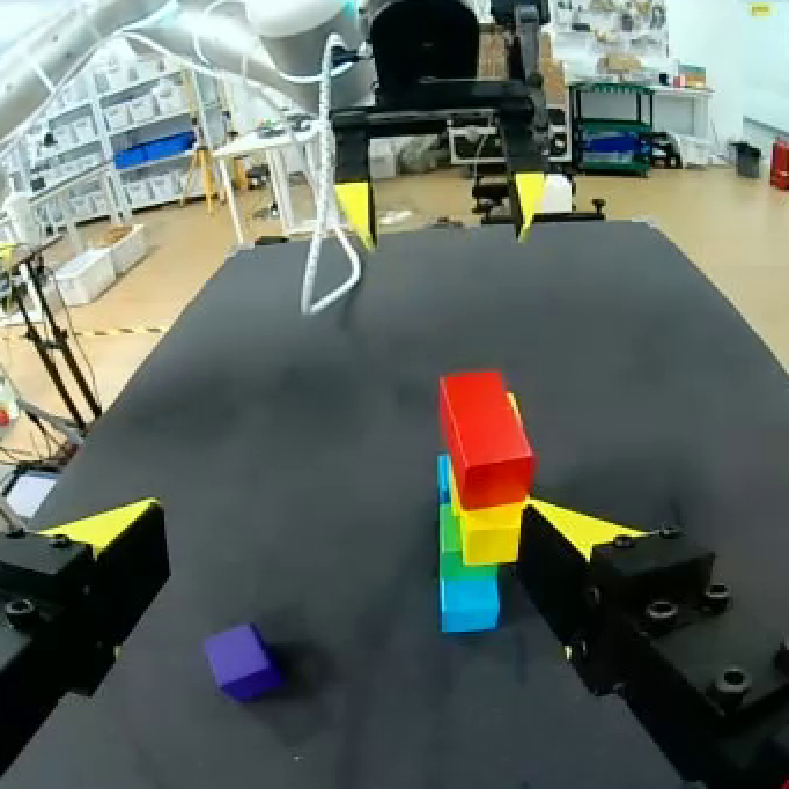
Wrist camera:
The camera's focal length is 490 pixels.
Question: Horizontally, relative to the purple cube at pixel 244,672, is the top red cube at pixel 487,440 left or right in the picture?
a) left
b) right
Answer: b)

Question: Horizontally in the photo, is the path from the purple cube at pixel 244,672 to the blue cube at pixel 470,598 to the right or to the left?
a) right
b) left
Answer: a)

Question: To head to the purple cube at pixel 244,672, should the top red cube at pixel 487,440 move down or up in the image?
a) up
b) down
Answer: b)

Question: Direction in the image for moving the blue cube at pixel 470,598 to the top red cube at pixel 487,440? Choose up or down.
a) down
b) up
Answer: b)

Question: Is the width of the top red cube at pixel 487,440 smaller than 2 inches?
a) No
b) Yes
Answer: b)

